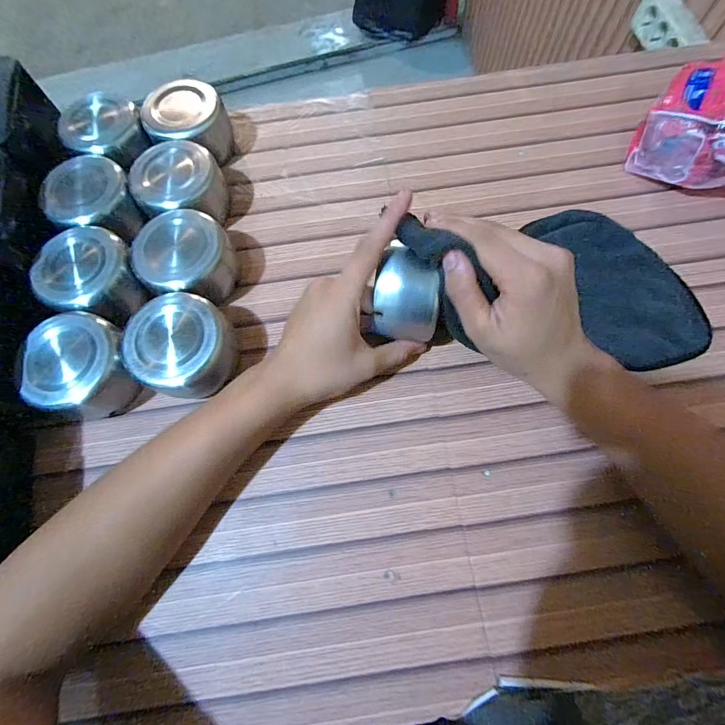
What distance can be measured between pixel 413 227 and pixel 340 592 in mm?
270

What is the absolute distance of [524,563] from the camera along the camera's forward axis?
0.275m

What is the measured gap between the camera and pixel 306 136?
41.8 cm

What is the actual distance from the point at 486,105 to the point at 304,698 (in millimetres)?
586

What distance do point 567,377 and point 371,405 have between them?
15.1 centimetres

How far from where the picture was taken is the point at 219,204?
14.55 inches

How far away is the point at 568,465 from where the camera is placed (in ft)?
0.961

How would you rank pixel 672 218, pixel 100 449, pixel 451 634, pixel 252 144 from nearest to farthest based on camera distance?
pixel 451 634 → pixel 100 449 → pixel 672 218 → pixel 252 144

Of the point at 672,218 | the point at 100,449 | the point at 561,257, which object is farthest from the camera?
the point at 672,218

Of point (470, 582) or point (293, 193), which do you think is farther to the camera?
point (293, 193)

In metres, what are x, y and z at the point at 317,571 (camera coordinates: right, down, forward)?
(-0.035, 0.159, 0.279)

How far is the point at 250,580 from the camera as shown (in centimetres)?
27.9

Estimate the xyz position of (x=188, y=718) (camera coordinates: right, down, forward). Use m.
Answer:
(-0.123, 0.251, 0.258)

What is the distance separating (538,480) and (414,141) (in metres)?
0.371

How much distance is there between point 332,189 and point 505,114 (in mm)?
225

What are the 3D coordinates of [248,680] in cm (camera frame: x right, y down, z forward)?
(-8.1, 22.5, 26.0)

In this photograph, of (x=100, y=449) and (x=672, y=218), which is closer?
(x=100, y=449)

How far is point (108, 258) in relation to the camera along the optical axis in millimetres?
317

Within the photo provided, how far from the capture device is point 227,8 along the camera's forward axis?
1.809m

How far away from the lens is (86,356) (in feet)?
0.946

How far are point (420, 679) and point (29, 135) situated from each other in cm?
58.2

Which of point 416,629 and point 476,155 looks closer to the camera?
point 416,629

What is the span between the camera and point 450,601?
0.269 metres
